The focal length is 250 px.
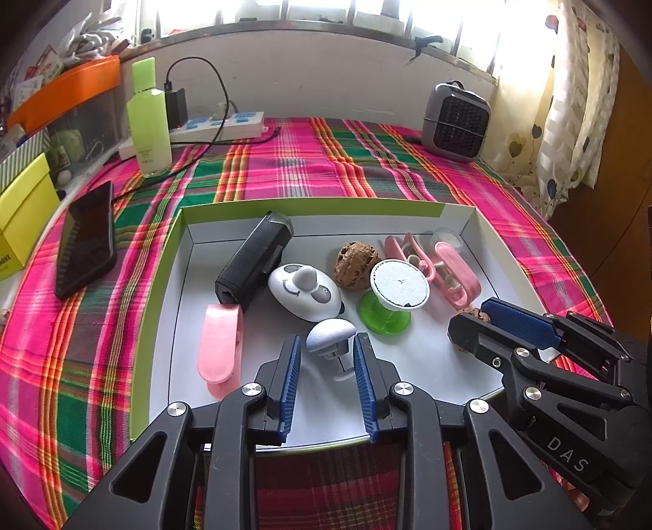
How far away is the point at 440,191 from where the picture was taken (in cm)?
27.2

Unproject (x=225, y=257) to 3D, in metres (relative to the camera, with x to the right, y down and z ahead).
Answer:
(-0.072, -0.014, 0.168)

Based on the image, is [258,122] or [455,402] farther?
[258,122]

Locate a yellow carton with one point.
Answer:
(20, 216)

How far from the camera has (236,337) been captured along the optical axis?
110 mm

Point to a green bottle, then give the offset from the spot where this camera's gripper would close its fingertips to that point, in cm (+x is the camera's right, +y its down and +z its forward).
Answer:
[149, 118], offset (-20.0, -21.4, 5.9)

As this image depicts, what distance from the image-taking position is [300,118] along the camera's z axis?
15.93 inches

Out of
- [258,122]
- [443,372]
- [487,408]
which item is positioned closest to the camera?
[487,408]

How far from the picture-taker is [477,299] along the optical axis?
16.8cm

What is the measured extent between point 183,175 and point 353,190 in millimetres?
198

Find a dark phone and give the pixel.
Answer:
(88, 241)

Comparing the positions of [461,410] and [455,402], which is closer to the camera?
[461,410]

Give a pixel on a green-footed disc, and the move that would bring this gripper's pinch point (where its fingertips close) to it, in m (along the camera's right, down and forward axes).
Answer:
(391, 298), offset (0.033, -0.024, -0.009)

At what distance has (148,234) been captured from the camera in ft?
0.584

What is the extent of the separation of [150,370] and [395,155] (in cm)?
37.7

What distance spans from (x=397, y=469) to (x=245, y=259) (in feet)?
0.451

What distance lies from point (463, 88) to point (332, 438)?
1.727 feet

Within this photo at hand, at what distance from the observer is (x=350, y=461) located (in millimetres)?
98

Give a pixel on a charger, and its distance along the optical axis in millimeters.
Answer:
(177, 109), 272 millimeters

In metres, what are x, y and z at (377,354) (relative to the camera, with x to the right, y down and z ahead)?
(0.030, 0.044, 0.135)

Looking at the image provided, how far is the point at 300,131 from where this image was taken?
1.171 feet

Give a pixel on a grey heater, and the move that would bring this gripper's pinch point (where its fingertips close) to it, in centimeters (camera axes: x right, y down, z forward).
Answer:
[454, 122], offset (21.0, -28.5, 18.1)

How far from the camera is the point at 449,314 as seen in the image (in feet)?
0.517
